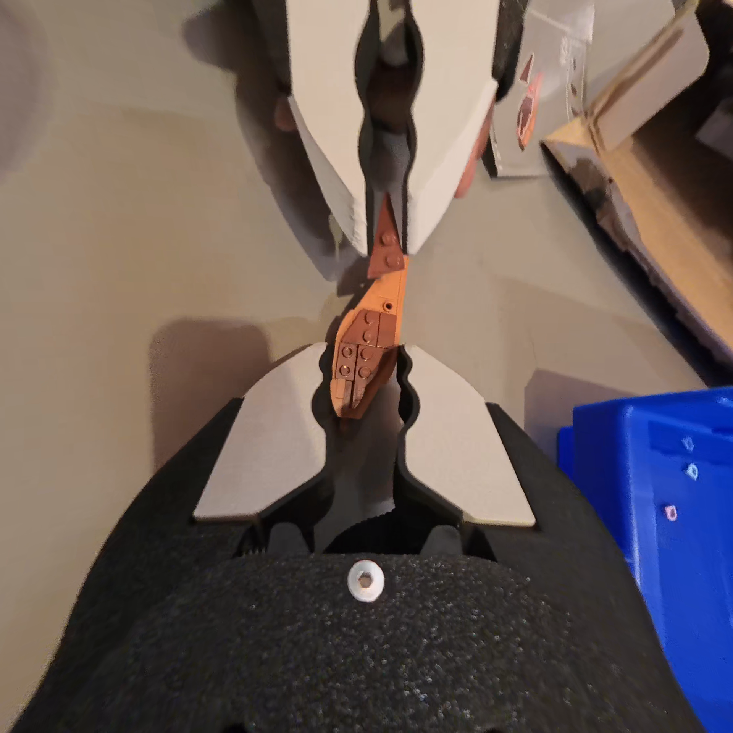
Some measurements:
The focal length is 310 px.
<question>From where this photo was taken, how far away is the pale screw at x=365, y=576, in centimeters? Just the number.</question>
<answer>5.2</answer>
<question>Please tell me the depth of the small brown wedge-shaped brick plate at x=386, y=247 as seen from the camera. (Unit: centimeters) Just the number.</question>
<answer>11.9</answer>
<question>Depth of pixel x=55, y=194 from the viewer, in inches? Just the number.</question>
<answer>5.2</answer>
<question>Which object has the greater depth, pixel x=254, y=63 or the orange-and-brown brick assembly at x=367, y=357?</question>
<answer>pixel x=254, y=63</answer>
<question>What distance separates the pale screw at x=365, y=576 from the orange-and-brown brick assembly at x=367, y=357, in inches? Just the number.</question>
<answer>3.5</answer>
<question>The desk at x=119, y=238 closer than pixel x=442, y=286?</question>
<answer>yep</answer>
